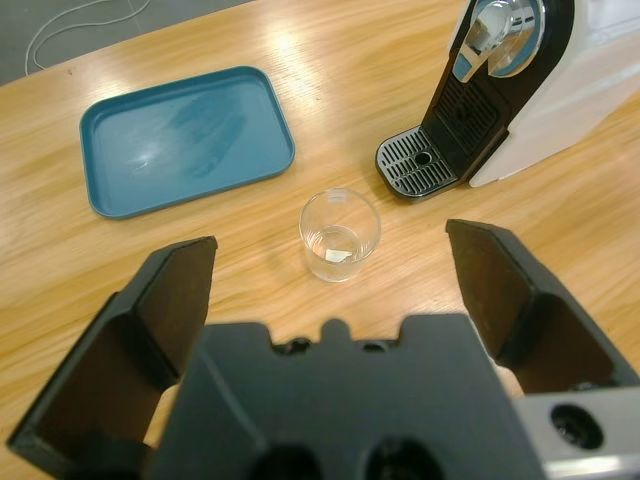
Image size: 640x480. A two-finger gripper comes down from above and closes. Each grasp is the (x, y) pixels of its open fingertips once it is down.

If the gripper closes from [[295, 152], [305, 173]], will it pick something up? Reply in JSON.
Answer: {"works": false, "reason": "finger_hits_object"}

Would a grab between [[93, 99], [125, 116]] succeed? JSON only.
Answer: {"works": true}

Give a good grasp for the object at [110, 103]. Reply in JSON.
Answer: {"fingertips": [[200, 183], [206, 204]]}

